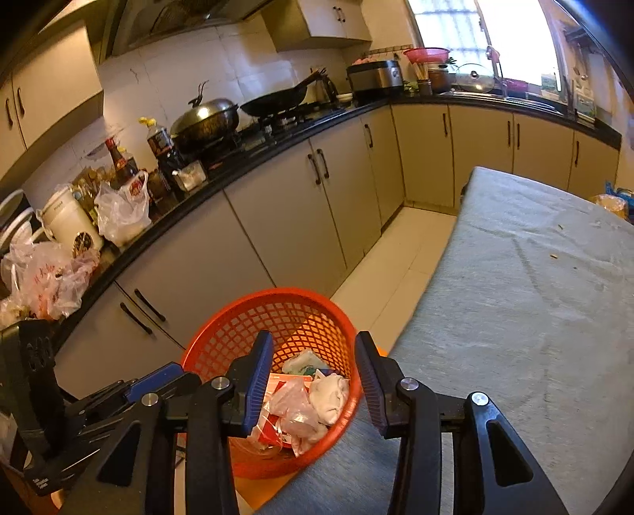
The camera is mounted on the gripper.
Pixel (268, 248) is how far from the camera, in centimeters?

Looks like 82.2 cm.

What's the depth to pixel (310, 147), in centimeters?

Roughly 81.9 cm.

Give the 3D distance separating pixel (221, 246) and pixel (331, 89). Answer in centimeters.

Approximately 129.7 cm.

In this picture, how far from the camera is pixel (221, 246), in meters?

Around 0.684 m.

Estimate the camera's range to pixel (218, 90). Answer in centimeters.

91.6 cm from the camera.

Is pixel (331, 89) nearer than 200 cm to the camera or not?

yes

